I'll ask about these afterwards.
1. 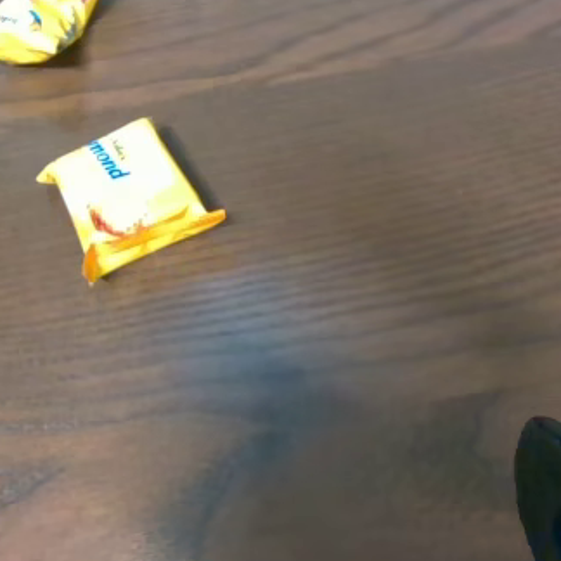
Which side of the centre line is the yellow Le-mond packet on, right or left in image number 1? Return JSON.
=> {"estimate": "left"}
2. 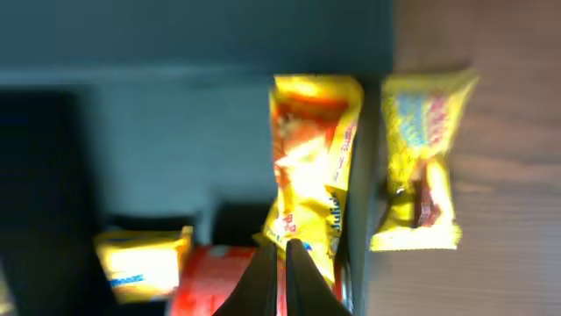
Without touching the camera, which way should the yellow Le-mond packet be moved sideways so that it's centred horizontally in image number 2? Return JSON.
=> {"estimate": "left"}
